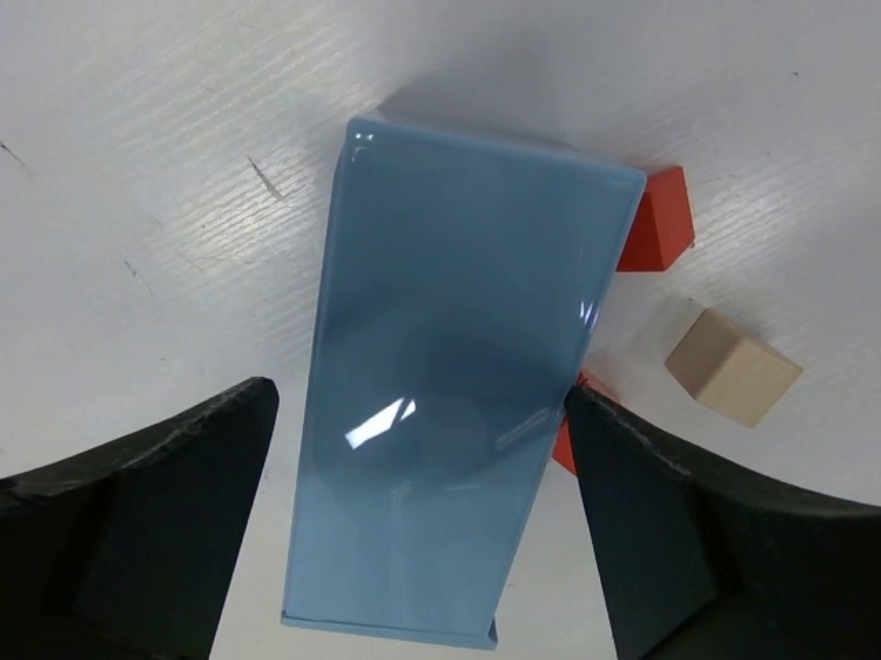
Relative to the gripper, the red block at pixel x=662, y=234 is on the right.
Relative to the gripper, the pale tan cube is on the right.
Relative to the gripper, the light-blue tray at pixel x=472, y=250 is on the right.
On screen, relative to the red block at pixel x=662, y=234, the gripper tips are lower.
